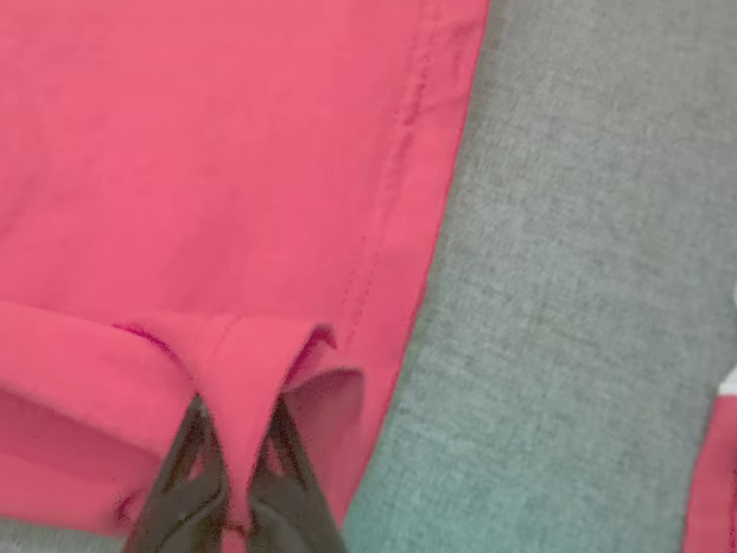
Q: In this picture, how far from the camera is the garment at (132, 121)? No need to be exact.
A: ~16 centimetres.
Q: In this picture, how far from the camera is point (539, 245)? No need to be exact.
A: ~16 centimetres.
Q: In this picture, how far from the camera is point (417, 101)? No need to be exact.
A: ~17 centimetres.
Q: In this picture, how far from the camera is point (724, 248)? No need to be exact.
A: ~17 centimetres.
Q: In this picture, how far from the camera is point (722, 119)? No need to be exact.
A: ~19 centimetres.
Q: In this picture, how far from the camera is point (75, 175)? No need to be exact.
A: ~15 centimetres.
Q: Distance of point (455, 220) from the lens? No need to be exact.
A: ~16 centimetres.
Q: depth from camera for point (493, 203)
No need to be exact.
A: ~16 centimetres.
